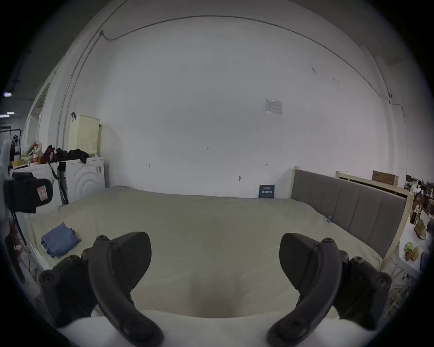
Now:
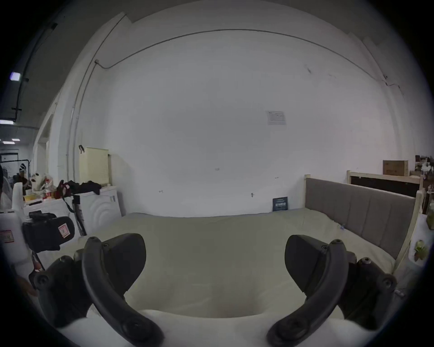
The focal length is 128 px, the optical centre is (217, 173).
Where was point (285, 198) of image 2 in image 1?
[272, 187]
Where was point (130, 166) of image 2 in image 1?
[120, 137]
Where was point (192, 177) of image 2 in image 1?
[181, 153]
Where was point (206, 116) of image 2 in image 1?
[203, 95]
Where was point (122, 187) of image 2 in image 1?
[110, 159]
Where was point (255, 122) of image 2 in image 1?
[252, 107]
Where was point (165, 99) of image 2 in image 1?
[165, 74]
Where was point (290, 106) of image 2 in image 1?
[289, 98]
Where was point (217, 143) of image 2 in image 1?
[211, 122]
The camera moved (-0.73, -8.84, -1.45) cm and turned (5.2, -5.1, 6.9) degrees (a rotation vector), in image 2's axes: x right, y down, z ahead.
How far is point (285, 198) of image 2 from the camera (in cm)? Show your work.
Match in image 1: (272, 187)
Lens distortion: too large to triangulate
Estimated depth ≈ 123.5 cm
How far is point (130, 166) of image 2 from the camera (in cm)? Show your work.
Match in image 1: (120, 137)
Lens distortion: too large to triangulate
Estimated depth ≈ 135.9 cm
